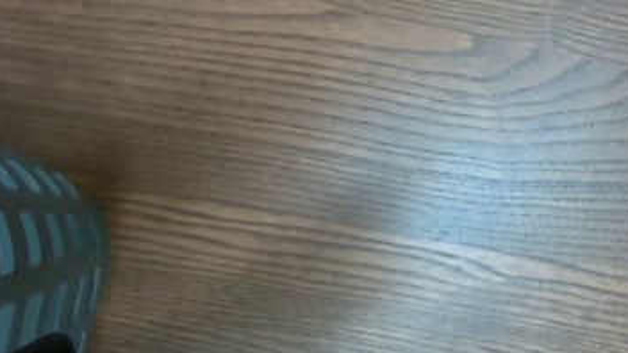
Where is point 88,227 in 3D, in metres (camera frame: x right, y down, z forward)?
(-0.108, 0.024, 0.292)

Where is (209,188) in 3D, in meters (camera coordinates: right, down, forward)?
(-0.059, 0.006, 0.339)

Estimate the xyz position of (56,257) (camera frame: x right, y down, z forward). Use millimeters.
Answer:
(-101, 32, 240)

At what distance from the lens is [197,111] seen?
341mm

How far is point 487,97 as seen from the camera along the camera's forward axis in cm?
33.2

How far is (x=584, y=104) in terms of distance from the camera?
1.078 feet

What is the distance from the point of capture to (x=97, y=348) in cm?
34.1

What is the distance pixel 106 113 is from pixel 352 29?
15.0 centimetres

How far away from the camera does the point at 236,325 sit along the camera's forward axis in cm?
33.7

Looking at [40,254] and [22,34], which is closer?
[40,254]

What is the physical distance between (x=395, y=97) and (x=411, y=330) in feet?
0.444

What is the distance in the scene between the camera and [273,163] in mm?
338

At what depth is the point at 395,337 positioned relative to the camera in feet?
1.087

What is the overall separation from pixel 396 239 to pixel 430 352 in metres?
0.067

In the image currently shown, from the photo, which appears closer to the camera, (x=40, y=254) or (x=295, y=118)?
(x=40, y=254)

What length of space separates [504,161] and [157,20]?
0.713 ft

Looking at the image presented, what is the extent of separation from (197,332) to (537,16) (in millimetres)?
270

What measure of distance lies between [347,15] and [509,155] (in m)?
0.126

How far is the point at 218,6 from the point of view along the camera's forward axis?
1.121 feet

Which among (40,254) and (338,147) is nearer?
(40,254)

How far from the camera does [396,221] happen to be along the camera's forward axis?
333 mm
